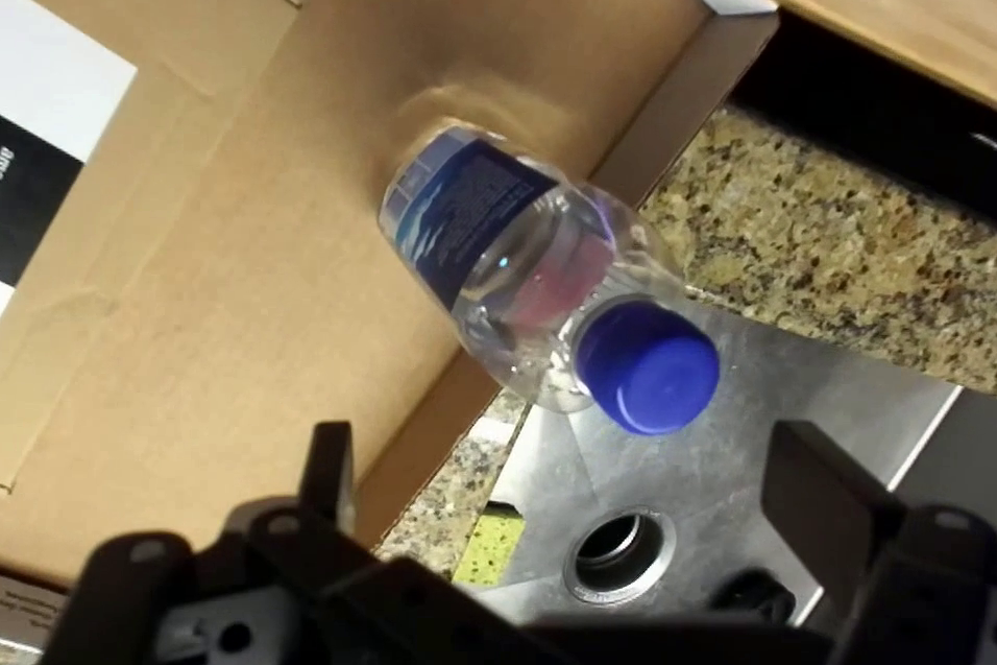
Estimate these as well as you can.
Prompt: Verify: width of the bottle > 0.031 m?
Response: Yes

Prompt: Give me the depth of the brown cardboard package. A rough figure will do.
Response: 0.35 m

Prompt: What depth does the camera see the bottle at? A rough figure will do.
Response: 0.22 m

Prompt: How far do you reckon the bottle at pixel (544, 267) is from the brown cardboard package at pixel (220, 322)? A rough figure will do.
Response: 0.18 m

